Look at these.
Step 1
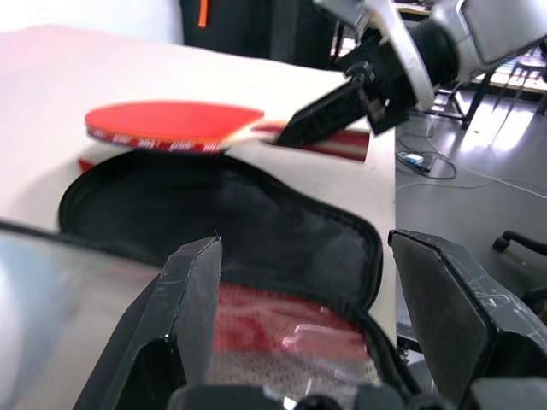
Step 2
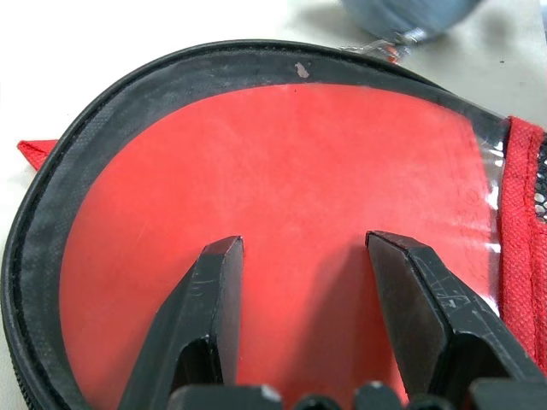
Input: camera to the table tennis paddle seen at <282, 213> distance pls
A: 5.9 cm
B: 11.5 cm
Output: B
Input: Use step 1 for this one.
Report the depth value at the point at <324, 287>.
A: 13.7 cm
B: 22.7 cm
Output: B
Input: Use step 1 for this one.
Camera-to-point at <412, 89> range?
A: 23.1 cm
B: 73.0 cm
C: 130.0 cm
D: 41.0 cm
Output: A
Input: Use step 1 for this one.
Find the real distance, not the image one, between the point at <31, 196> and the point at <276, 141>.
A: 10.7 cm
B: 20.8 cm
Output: B
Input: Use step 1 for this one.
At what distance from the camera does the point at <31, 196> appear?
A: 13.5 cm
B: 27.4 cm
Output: B
